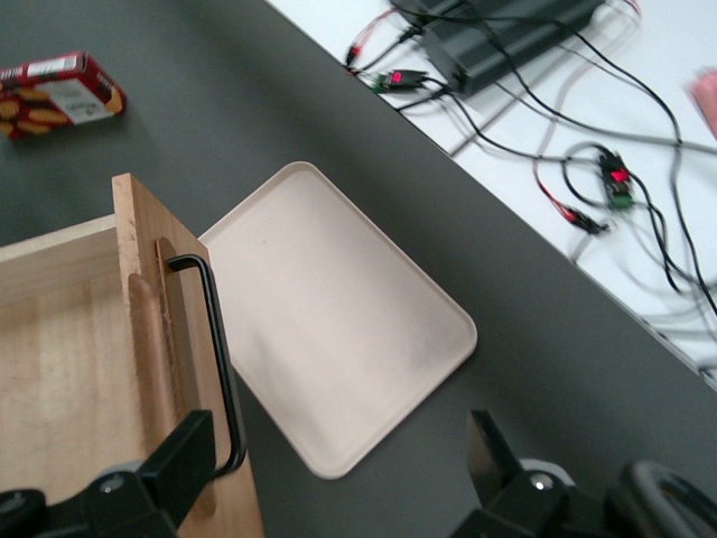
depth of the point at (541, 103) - 0.659 meters
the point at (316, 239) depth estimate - 0.625 meters
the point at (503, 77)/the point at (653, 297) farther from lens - the point at (503, 77)
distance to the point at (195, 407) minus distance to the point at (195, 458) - 0.122 meters
